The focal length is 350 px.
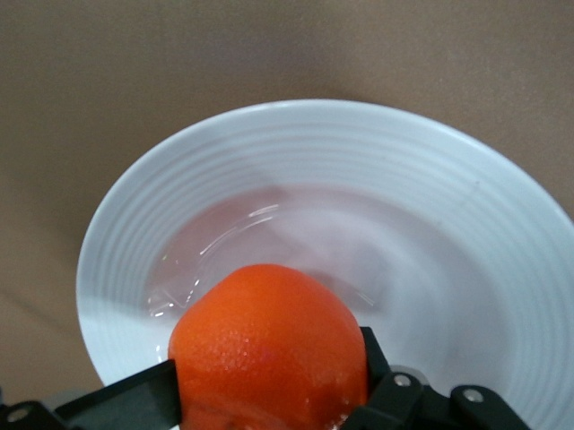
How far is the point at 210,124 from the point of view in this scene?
11.6cm

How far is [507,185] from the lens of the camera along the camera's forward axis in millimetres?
112

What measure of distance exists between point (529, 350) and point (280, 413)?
103 mm

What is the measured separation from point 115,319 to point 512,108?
0.190 m

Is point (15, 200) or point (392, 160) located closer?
point (392, 160)

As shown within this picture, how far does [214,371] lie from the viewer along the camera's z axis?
0.112 meters

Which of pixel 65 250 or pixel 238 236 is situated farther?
pixel 65 250

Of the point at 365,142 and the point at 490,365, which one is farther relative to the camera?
the point at 490,365

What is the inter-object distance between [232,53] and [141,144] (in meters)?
0.058

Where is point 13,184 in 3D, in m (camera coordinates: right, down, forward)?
(-0.139, -0.018, 0.173)

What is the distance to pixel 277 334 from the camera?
0.375 ft

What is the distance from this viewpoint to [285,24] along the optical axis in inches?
5.03

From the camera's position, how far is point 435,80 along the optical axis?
127mm

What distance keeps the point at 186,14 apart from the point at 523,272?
158 mm

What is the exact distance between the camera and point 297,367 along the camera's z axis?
0.111 meters

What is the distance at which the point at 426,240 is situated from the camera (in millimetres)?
138

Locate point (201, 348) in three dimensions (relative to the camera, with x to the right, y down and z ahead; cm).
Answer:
(-3.0, 4.4, 11.6)
